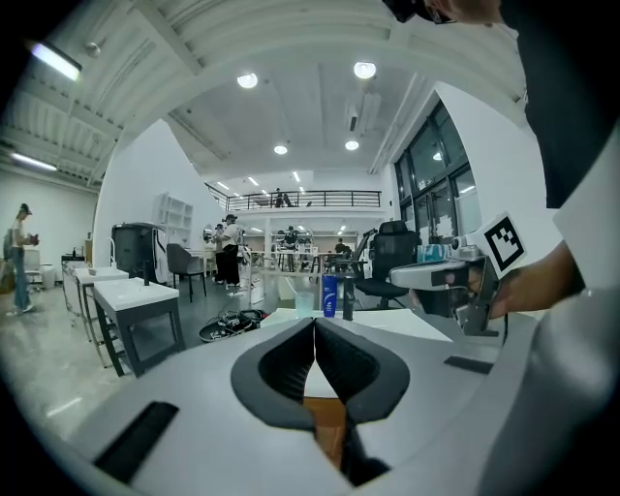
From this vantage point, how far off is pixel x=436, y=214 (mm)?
3095 millimeters
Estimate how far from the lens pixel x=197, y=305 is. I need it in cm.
155.3 centimeters
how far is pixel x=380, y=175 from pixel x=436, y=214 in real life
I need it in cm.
383.0 centimeters
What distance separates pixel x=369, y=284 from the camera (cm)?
137.0 centimeters
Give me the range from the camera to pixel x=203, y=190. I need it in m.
3.360 meters
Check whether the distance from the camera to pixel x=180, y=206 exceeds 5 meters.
Nope
